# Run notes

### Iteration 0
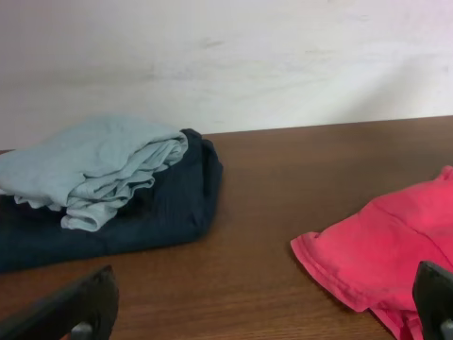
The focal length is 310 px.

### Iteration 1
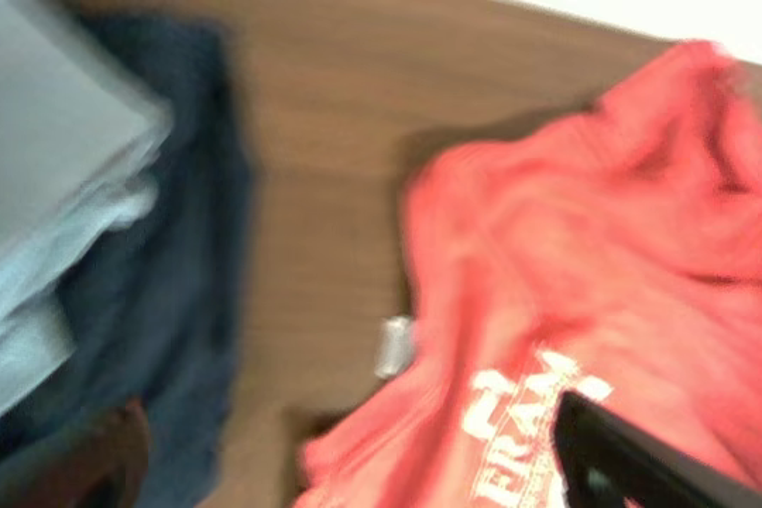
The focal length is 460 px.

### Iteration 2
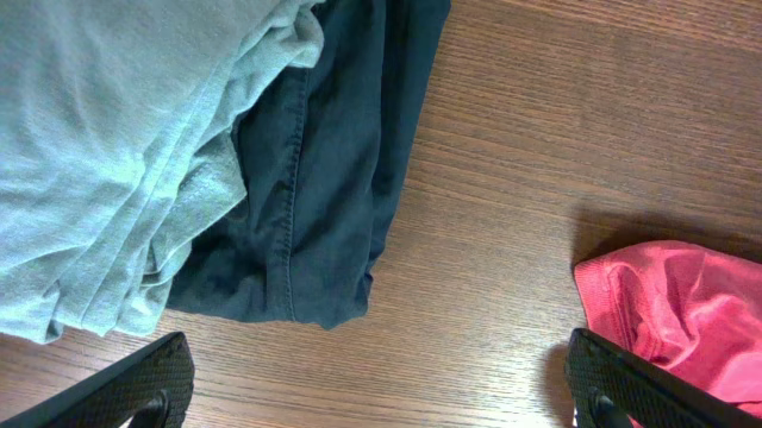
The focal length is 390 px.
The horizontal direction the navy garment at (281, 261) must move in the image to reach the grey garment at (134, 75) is left.
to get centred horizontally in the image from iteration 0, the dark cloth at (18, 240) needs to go right.
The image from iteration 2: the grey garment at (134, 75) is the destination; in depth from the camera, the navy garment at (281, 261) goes closer
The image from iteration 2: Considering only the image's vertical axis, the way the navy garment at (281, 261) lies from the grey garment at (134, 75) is down.
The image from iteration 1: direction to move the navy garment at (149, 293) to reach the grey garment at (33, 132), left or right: left
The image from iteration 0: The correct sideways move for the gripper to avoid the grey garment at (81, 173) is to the right.
